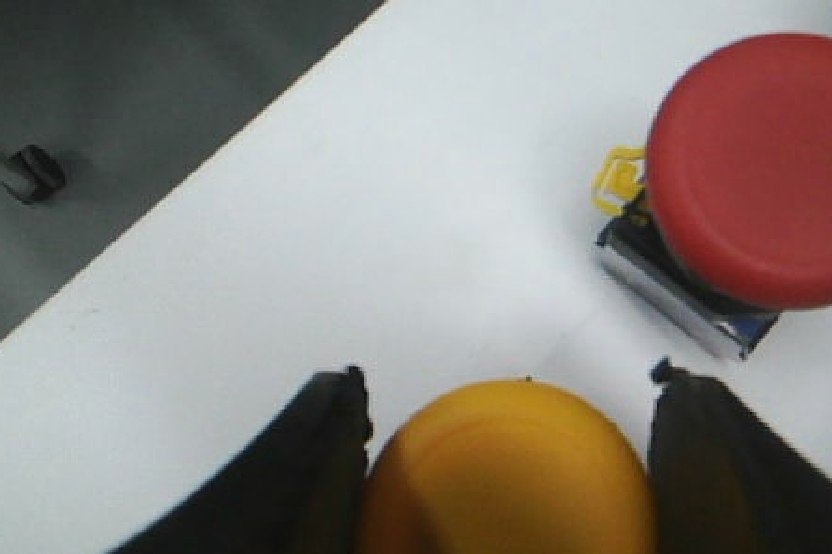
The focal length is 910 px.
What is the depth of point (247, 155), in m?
0.203
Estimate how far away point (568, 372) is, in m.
0.191
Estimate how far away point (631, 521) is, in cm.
11.3
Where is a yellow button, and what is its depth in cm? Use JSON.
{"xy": [508, 525], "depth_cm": 11.2}
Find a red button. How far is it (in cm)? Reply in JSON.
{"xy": [791, 146], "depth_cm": 12.2}
